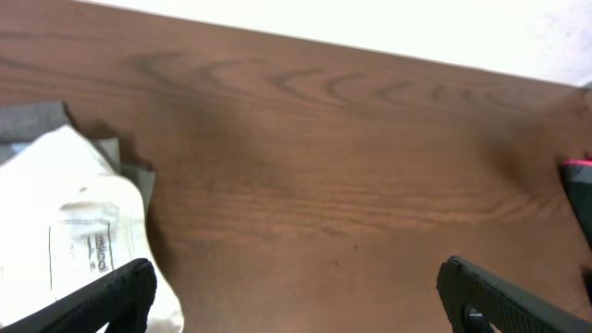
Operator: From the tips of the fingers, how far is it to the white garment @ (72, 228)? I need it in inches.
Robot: About 8.7in
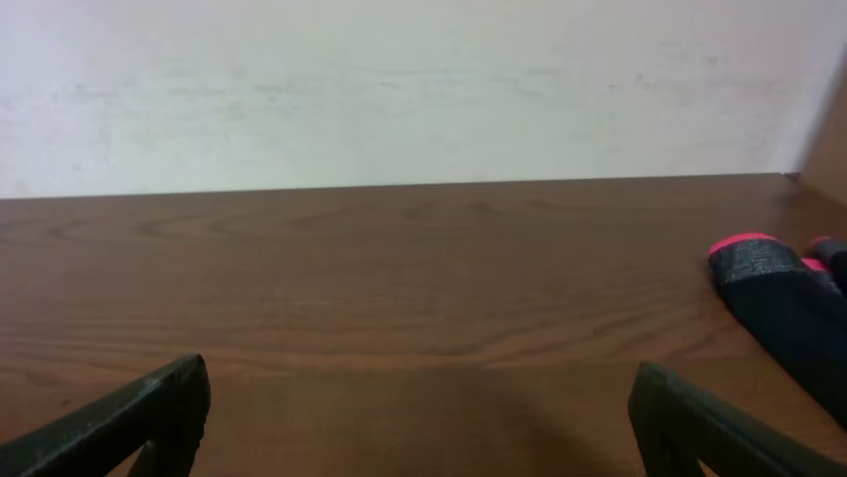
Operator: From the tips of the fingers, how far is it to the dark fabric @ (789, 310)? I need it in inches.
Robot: About 14.8in
